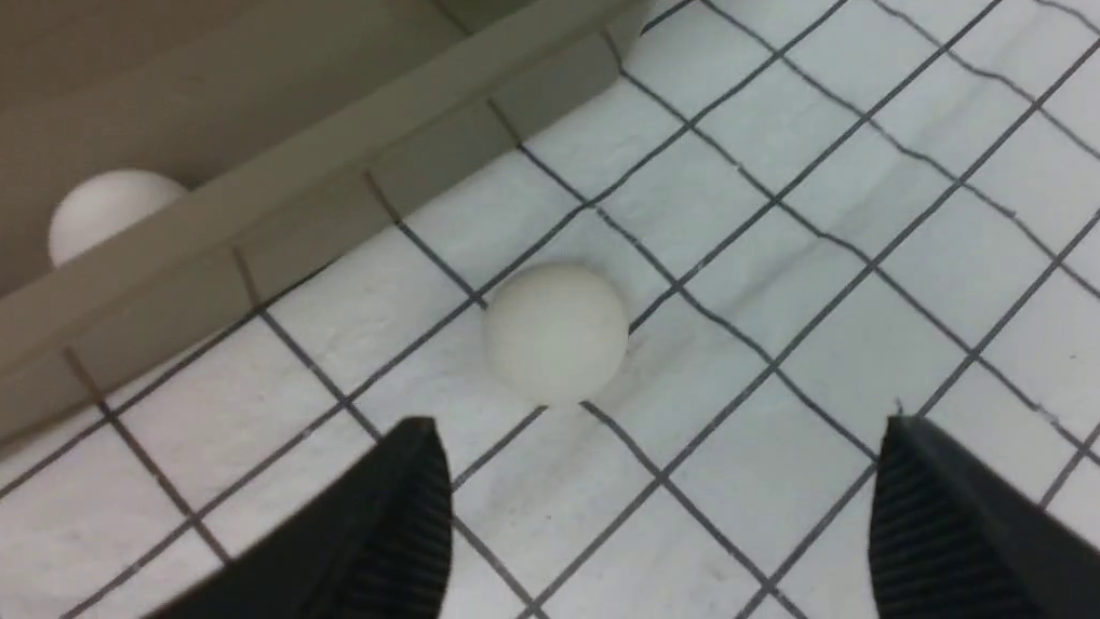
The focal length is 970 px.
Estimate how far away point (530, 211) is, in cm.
31.1
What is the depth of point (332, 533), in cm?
8.7
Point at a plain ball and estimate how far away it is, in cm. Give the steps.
Location: (558, 312)
Endpoints: (555, 265), (555, 404)
Size in pixels = 404 - 265 = 139 px
Actual size: about 3.9 cm
Depth = focal length * actual size / size in pixels = 970 * 3.9 / 139 = 27.2 cm
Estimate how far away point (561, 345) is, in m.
0.256
